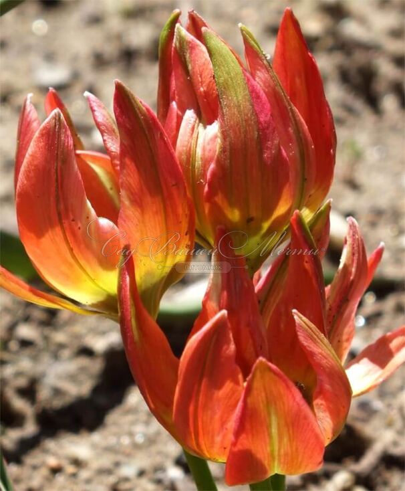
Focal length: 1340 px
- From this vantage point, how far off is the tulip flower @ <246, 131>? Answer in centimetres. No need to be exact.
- Its depth is about 26 centimetres.
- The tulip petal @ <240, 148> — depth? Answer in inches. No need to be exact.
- Its depth is about 10 inches.
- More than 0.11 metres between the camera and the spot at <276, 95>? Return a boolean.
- true
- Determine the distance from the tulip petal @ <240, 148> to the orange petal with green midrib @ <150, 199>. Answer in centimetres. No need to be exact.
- Just about 2 centimetres.
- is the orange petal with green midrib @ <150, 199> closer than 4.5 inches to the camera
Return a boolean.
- false
